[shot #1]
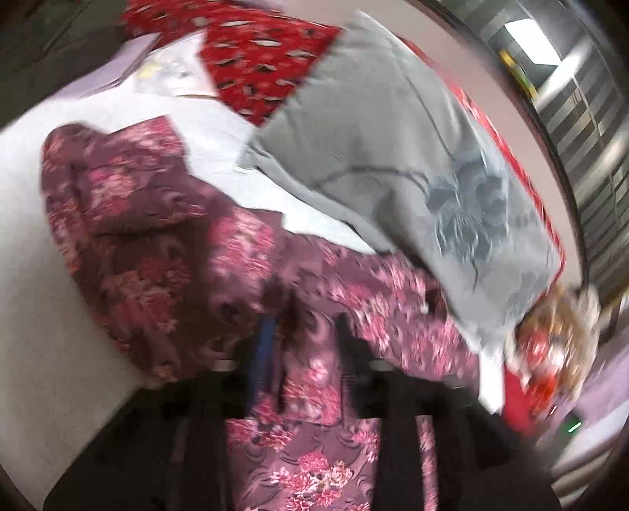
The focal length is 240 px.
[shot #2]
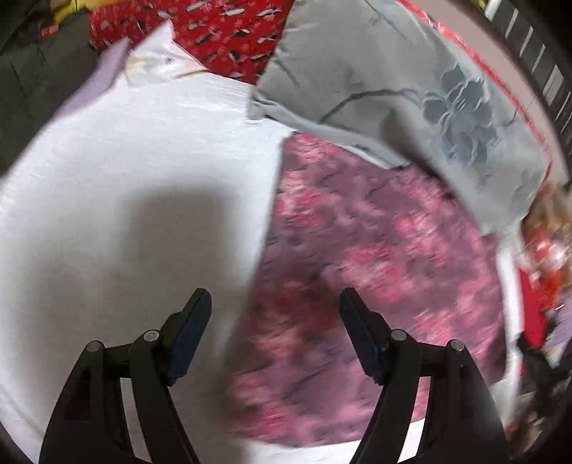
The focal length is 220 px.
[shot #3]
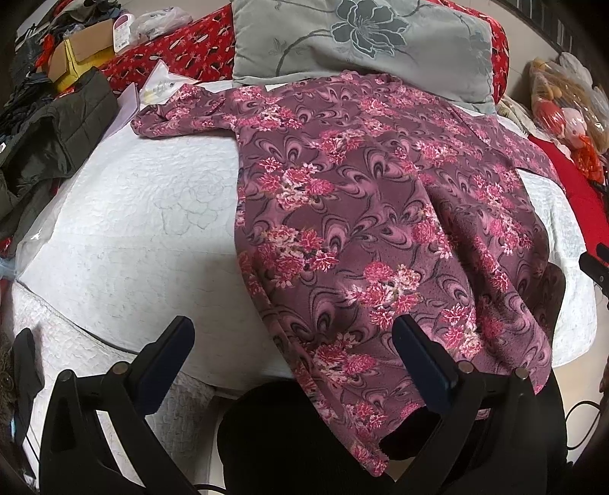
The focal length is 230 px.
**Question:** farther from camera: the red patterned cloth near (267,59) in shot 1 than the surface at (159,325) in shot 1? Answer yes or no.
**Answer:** yes

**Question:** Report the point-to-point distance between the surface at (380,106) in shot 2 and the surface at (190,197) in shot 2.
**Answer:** 0.257 m

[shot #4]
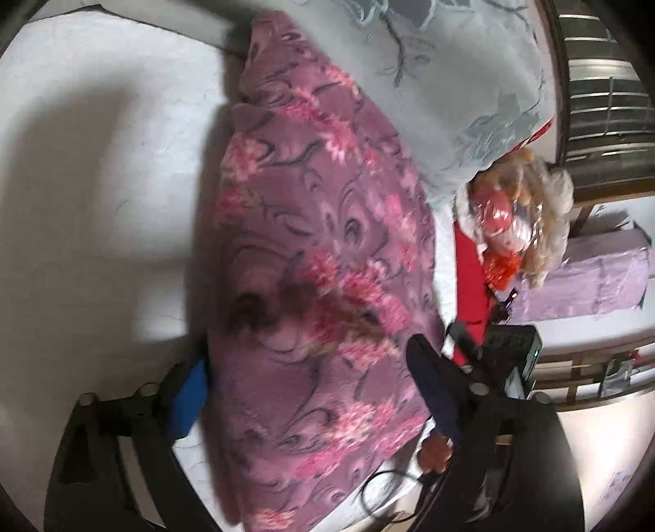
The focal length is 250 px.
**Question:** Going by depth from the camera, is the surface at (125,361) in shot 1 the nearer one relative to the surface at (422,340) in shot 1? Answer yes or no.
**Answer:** yes

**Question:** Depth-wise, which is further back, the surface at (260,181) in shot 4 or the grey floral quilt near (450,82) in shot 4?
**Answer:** the grey floral quilt near (450,82) in shot 4

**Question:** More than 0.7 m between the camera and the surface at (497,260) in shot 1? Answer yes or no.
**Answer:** no

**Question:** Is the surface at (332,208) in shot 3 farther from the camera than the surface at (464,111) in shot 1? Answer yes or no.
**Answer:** no

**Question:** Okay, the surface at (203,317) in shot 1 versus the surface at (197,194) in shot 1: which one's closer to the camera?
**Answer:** the surface at (203,317) in shot 1

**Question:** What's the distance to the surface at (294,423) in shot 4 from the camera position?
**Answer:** 0.092 m

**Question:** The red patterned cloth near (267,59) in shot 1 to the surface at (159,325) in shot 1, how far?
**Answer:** 0.423 m

